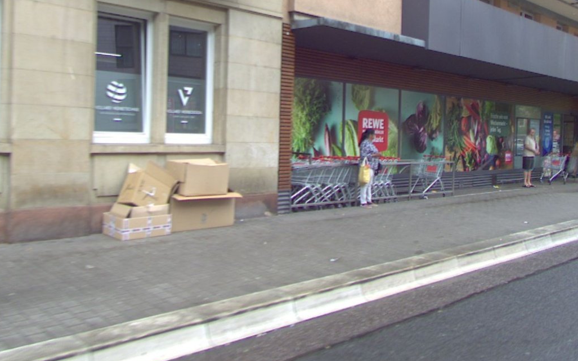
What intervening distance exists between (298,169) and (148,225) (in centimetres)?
415

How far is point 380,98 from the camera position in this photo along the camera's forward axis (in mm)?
13579

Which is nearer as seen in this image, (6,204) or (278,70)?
(6,204)

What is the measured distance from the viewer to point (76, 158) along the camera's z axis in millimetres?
7086

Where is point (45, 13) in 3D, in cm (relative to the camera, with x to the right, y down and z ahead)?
(-304, -201, 664)

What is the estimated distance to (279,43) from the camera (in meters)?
9.53

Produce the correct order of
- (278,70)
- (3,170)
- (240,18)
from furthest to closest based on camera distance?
(278,70)
(240,18)
(3,170)

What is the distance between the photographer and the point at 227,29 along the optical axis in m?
8.78

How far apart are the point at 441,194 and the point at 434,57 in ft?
11.4

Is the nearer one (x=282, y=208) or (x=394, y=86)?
(x=282, y=208)

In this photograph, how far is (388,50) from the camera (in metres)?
12.3

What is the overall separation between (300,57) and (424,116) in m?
4.78

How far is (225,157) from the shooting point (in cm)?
893

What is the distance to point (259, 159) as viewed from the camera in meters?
9.43

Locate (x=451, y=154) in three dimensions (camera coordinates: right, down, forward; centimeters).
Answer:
(446, -73, 1599)

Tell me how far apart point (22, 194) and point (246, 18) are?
4430mm

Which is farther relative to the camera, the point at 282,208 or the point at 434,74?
the point at 434,74

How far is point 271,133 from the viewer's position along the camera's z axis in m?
9.60

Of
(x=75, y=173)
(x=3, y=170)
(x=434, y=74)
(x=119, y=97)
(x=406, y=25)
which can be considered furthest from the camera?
(x=434, y=74)

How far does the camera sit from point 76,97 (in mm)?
7009

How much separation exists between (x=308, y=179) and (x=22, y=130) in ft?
18.2

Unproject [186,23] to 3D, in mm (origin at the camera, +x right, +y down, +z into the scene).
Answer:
(-1614, -2370, 8551)

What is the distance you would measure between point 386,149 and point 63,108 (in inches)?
345
